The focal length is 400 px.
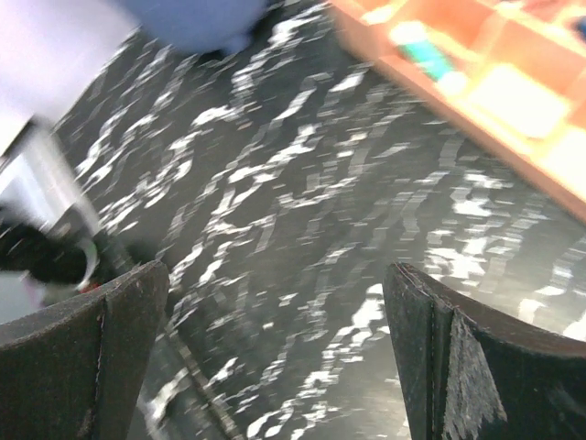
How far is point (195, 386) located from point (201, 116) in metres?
0.33

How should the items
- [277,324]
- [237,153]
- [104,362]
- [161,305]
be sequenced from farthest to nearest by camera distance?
[237,153], [277,324], [161,305], [104,362]

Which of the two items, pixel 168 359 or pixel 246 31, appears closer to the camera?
pixel 168 359

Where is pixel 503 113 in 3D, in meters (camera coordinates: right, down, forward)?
(0.172, -0.087, 0.323)

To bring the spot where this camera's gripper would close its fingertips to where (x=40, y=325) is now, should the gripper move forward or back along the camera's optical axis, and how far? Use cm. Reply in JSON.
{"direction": "back", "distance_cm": 6.6}

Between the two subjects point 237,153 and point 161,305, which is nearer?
point 161,305

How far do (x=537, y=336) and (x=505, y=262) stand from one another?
0.29 metres

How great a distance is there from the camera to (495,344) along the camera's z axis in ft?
0.23

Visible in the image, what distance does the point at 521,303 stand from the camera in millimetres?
320

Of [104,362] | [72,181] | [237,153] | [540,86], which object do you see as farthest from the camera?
[72,181]

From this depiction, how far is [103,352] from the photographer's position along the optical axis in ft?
0.32

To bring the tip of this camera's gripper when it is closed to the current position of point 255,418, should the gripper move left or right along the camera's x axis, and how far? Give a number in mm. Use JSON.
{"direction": "left", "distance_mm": 30}

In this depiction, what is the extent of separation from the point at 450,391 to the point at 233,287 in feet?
1.20

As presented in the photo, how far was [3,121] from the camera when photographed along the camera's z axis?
2.152 ft

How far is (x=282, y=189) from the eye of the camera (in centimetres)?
44.3

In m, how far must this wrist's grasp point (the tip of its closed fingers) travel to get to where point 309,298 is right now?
0.26

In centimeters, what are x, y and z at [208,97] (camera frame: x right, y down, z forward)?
(-11.2, -16.1, 52.6)

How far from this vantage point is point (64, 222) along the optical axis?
58.1 centimetres

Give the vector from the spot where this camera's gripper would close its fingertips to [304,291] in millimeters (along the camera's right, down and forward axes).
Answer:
(19, 53, 254)

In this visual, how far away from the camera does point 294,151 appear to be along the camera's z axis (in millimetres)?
449

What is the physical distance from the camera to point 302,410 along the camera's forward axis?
373mm

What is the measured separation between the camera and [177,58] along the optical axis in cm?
57.2

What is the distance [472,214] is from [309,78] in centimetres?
24.2

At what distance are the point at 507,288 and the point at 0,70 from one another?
0.74 metres

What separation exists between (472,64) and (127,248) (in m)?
0.45

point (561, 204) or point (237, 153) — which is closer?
point (561, 204)

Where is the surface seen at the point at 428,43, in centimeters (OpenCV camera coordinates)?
(12.0, -15.5, 34.8)
